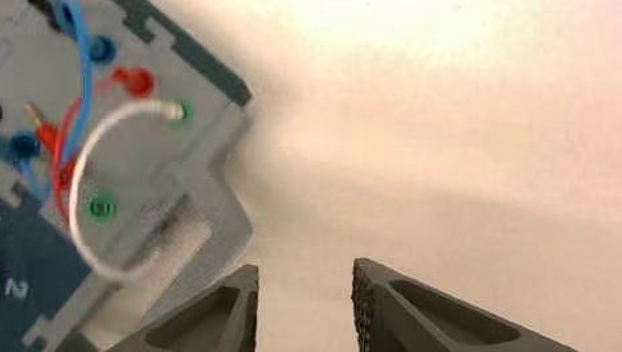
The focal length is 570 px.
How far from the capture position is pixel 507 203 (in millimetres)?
359

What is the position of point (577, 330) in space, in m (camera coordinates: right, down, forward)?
(0.168, 0.098, 0.365)

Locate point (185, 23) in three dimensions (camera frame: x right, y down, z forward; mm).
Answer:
(-78, -94, 344)

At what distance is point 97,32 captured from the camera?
25.4 cm

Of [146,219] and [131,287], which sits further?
[131,287]

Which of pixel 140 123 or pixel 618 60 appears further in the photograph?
pixel 618 60

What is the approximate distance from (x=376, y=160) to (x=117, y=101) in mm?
165

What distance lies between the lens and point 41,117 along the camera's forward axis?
0.254 metres

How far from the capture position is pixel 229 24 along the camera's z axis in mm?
346

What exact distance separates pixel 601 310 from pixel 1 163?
358mm

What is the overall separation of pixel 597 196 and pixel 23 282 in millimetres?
334

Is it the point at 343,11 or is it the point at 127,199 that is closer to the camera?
the point at 127,199

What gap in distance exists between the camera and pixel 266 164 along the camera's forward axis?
0.351m

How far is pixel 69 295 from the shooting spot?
25.9cm

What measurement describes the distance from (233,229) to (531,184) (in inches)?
7.86

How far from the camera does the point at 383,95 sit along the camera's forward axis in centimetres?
35.3

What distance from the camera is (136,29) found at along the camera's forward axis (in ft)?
0.840

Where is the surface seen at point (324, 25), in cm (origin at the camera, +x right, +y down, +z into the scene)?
(0.8, -9.2, 34.9)

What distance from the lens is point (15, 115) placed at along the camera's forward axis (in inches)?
9.98

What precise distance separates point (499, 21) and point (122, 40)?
227mm

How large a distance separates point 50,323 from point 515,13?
316 millimetres
